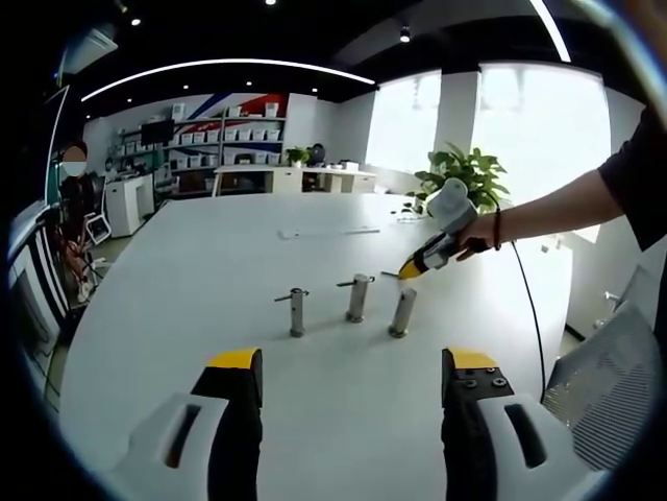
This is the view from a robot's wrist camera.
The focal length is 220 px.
In the actual world, the point at (316, 76) is how far from the point at (254, 190)? -> 304 cm
For this photo, is the point at (395, 348) or the point at (262, 207) closer to the camera? -> The point at (395, 348)
What's the z-distance of the point at (480, 115) from the camera? -> 204 cm
depth of the point at (211, 153) -> 389 cm
